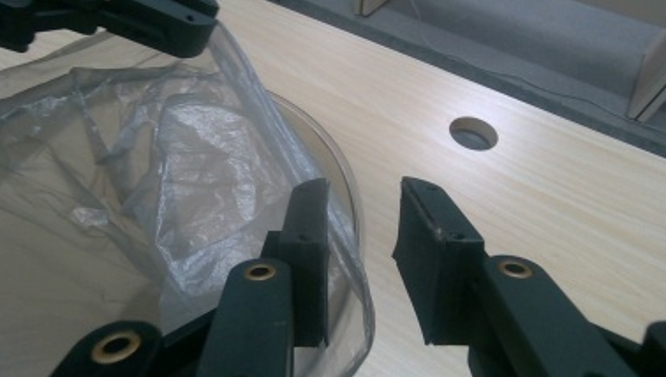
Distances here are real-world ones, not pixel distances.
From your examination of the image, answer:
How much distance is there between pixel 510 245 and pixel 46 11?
0.328 meters

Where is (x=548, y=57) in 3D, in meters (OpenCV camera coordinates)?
(0.973, -0.592, 1.715)

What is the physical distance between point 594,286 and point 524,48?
1748 millimetres

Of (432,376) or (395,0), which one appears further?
(395,0)

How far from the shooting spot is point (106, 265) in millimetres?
254

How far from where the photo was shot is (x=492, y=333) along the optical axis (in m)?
0.067

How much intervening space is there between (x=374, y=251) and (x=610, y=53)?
203.1 centimetres

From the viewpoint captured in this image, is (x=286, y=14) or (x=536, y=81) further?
(x=536, y=81)

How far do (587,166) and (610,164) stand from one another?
2.5 cm

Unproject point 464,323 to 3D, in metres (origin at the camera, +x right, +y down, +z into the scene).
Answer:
(0.027, 0.027, 0.079)

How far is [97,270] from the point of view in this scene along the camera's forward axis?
0.253 m

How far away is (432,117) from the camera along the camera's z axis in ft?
1.350

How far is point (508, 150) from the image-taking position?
38.6 cm

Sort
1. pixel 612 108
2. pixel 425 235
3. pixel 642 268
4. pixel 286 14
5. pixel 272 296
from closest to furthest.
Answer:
pixel 272 296
pixel 425 235
pixel 642 268
pixel 286 14
pixel 612 108

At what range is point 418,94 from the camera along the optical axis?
0.434 m

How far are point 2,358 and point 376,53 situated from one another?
0.448 m

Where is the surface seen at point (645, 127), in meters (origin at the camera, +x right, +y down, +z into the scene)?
(1.180, -0.230, 1.442)

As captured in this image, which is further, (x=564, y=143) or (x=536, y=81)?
(x=536, y=81)

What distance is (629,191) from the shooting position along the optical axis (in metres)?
0.361

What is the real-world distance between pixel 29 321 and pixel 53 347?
0.078ft

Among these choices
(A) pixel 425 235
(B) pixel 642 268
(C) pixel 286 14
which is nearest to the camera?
(A) pixel 425 235

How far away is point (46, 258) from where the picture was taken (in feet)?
0.814

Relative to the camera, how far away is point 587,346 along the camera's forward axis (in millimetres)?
52
